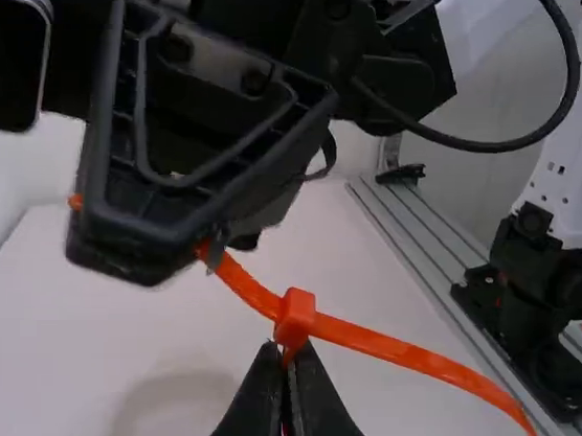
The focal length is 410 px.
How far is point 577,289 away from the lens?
1.274 ft

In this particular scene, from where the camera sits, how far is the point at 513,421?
0.43 meters

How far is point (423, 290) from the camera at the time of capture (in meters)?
0.61

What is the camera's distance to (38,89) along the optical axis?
5.01 inches

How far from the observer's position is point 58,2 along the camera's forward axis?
12.8 cm

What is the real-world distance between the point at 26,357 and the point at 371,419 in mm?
421

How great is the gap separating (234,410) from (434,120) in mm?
982

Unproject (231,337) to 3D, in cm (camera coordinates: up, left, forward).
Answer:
(-15.5, 7.7, 53.1)

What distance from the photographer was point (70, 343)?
1.707ft

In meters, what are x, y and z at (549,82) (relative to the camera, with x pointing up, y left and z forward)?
(0.316, -0.599, 0.945)

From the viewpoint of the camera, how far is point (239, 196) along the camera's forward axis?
0.08 metres

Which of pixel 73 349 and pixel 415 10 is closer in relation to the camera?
pixel 415 10

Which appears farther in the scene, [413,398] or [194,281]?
[194,281]

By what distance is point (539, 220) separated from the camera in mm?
386

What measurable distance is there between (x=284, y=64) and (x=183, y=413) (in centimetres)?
42.0

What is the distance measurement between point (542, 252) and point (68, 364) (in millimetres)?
540

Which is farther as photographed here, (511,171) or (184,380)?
(511,171)
